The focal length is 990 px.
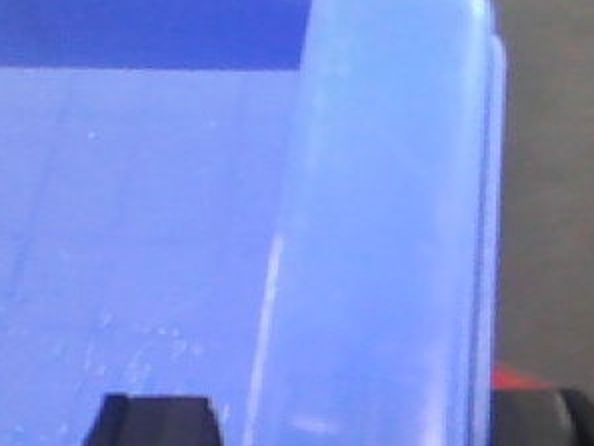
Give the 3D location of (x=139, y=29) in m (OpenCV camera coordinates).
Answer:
(-0.048, -0.059, 0.302)

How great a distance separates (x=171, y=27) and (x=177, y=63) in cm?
2.2

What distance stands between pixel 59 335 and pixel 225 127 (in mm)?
82

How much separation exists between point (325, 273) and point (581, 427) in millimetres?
31

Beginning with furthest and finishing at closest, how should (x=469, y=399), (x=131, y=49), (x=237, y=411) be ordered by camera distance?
(x=131, y=49)
(x=237, y=411)
(x=469, y=399)

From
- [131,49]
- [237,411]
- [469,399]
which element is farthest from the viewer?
[131,49]

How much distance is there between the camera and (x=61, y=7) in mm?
296

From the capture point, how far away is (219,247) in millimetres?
296

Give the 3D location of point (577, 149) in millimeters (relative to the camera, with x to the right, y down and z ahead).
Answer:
(158, -42, 553)

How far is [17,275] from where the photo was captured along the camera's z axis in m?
0.304

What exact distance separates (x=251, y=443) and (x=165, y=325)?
19.0 centimetres

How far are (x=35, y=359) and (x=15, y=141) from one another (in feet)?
0.252

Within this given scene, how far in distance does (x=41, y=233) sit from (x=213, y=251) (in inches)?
2.18

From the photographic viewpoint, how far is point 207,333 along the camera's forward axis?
0.932ft

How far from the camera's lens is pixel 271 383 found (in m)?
0.101

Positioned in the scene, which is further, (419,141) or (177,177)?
(177,177)

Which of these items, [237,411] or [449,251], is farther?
[237,411]

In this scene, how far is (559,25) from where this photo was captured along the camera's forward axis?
0.613 m

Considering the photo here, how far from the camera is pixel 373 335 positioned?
10.3 centimetres

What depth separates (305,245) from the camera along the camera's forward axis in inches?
4.25

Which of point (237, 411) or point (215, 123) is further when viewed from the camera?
point (215, 123)

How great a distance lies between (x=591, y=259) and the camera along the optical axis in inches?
20.20

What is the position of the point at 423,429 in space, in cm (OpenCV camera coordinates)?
(1.2, 2.0, 9.7)
